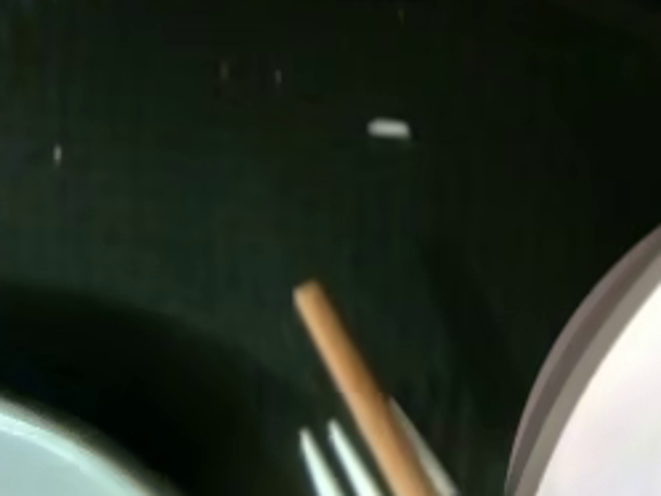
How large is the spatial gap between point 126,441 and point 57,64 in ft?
0.239

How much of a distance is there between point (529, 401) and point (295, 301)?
0.048 meters

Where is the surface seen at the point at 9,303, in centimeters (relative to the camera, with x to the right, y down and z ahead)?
(-6.0, 1.1, 18.0)

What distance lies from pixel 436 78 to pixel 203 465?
8.7cm

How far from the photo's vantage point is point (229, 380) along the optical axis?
0.563 feet

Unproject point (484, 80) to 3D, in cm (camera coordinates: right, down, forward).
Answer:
(2.8, -3.0, 15.3)

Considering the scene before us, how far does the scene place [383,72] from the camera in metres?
0.158

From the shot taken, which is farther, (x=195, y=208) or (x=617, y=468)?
(x=195, y=208)

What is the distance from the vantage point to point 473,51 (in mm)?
153

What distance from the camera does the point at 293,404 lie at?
0.169m

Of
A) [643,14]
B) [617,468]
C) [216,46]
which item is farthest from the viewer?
[216,46]

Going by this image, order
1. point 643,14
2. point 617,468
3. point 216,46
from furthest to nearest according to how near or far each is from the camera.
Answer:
point 216,46 > point 643,14 > point 617,468

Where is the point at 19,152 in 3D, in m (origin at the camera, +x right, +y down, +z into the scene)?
(-0.057, -0.018, 0.175)

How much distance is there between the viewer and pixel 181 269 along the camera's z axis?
171mm

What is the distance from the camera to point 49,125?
173 mm

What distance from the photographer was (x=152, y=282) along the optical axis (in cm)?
17.3

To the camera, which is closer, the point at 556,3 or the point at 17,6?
the point at 556,3

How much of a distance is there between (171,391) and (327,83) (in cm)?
6.6

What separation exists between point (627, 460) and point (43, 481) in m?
0.117

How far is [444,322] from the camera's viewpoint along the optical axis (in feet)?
0.526

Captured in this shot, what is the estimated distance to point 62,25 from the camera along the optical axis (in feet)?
0.558
